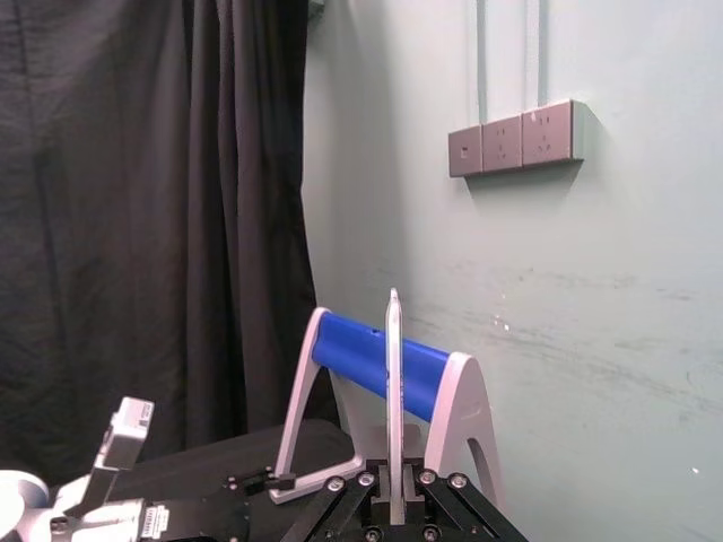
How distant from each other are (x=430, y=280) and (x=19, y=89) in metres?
1.080

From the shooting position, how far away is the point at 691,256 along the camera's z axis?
56.9 cm

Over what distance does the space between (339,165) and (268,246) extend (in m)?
0.408

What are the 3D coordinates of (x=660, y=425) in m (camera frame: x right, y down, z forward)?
(0.411, 0.205, 0.615)

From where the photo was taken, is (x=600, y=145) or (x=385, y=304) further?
(x=385, y=304)

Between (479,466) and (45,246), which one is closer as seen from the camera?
(479,466)

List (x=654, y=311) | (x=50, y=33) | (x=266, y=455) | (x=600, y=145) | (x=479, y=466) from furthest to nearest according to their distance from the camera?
(x=50, y=33) → (x=266, y=455) → (x=600, y=145) → (x=654, y=311) → (x=479, y=466)

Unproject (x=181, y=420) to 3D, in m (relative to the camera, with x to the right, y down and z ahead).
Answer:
(-0.467, 0.361, 1.119)

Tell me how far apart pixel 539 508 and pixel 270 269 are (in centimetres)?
73.7

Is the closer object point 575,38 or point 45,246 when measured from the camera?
point 575,38

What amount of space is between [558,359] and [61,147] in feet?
4.015

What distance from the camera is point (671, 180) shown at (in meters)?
0.582

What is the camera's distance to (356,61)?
1.187 m

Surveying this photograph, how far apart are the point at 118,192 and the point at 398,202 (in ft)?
2.360

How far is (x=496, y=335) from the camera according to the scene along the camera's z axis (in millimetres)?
851

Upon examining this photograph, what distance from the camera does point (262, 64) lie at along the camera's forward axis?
3.367 ft

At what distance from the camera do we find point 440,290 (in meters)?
0.980

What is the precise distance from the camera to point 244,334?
3.381 ft

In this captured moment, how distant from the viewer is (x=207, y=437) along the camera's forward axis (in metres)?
1.089

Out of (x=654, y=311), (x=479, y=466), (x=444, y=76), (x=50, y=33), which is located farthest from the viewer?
(x=50, y=33)

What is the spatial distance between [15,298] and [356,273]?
0.867m

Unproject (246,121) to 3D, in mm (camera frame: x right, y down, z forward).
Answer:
(-265, -349, 987)

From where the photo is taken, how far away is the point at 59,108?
1.084 m
